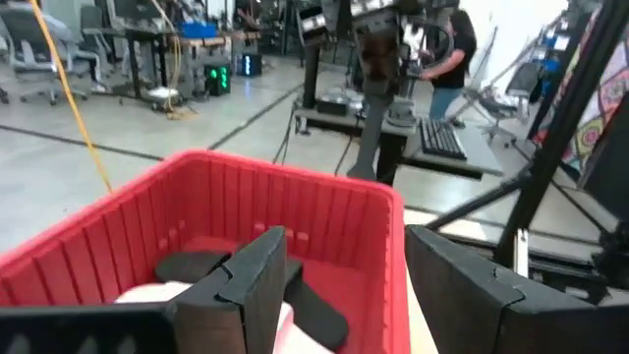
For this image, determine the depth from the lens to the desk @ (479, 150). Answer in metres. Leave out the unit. 1.31
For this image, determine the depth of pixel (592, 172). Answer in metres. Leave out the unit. 3.40
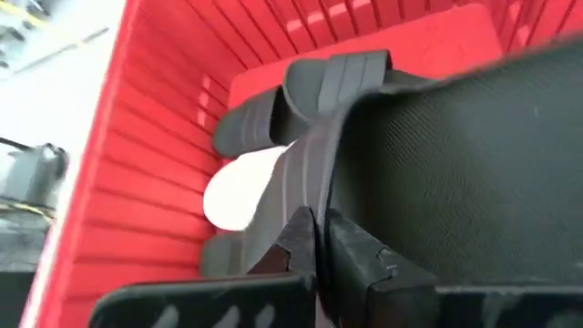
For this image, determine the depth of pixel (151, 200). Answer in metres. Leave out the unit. 0.34
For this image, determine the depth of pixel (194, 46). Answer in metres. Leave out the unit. 0.43
